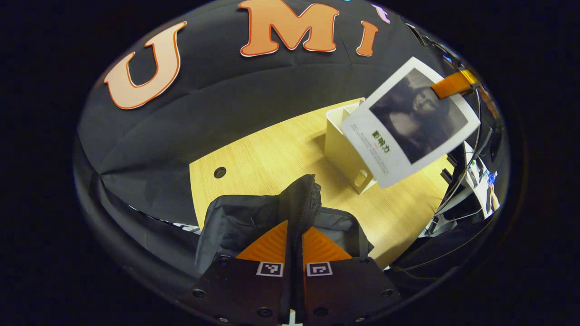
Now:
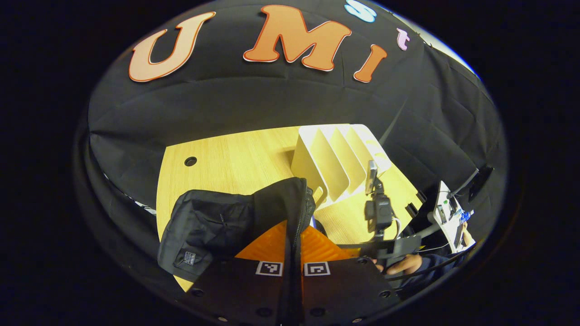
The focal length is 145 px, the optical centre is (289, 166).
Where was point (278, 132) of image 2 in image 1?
[300, 121]
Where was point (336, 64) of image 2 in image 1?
[337, 44]
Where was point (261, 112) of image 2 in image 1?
[277, 105]
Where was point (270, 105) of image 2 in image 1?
[284, 96]
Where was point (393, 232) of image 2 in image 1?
[435, 204]
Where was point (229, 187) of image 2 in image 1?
[269, 188]
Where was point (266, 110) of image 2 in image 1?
[281, 102]
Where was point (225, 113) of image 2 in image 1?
[240, 115]
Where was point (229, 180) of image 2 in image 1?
[267, 182]
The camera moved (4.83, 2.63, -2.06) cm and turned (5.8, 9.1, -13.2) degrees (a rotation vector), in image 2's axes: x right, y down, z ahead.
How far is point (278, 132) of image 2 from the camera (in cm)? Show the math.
Same point in image 1: (300, 121)
Lens distortion: too large to triangulate
Estimated depth: about 73.3 cm
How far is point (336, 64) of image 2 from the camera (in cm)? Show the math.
Same point in image 1: (337, 44)
Lens distortion: too large to triangulate
Estimated depth: about 46.4 cm
